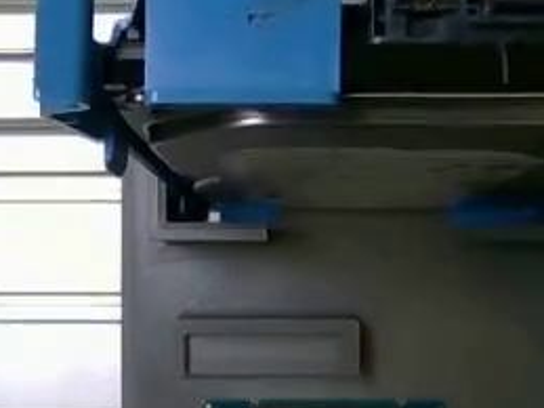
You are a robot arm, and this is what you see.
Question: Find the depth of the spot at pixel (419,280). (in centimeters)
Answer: 26 cm

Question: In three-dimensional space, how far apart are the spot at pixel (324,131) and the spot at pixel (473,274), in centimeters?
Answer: 14 cm

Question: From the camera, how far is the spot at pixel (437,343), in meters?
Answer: 0.25 m

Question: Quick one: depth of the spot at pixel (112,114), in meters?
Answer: 0.12 m

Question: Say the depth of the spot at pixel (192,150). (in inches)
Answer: 5 in

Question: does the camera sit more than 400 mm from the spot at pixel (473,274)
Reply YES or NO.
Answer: NO

